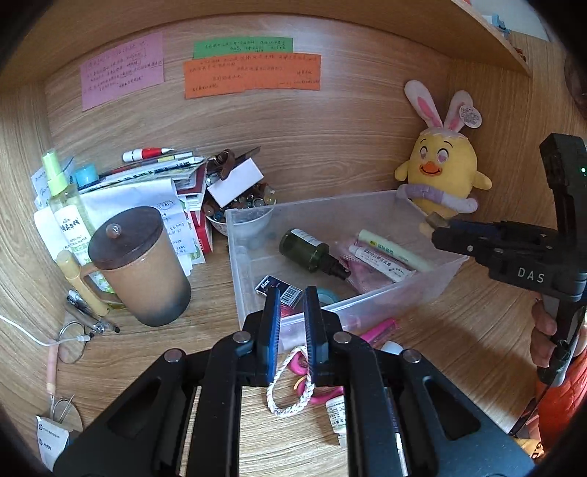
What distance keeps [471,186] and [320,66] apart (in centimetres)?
34.1

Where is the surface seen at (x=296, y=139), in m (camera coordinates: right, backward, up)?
(0.007, -0.351, 0.161)

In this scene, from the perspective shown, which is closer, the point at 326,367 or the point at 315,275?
the point at 326,367

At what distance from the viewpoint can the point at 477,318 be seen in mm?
214

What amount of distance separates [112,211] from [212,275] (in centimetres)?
15.5

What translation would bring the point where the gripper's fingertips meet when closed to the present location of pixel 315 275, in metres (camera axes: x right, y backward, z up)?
(0.029, -0.154, -0.014)

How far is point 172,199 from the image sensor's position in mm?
218

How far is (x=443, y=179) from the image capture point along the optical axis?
1.057ft

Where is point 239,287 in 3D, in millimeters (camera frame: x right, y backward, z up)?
(-43, -175, -41)

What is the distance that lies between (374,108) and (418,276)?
1.056 ft

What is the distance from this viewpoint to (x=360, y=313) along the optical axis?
0.632 ft

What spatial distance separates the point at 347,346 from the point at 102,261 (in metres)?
0.198

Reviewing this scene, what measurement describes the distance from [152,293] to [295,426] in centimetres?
18.3

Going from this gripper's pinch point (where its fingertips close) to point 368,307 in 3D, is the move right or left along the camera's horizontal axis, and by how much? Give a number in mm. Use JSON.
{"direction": "right", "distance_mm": 68}

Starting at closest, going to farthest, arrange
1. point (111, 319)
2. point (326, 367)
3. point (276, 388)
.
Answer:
1. point (326, 367)
2. point (276, 388)
3. point (111, 319)

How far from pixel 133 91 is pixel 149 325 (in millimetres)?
321

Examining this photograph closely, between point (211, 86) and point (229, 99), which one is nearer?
point (211, 86)

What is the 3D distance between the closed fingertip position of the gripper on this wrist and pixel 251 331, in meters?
0.051

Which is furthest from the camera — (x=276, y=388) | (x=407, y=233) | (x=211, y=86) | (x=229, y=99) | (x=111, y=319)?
(x=407, y=233)

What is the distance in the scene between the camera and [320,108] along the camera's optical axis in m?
0.327

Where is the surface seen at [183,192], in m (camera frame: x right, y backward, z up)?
(-0.124, -0.232, 0.051)

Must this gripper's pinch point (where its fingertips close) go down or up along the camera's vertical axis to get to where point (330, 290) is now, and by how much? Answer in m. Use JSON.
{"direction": "down", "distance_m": 0.030}

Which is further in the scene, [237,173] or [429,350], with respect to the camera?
[237,173]

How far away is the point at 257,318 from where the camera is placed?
0.091 metres

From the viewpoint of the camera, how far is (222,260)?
308mm

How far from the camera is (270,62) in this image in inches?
10.15

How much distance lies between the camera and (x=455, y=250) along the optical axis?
0.146 meters
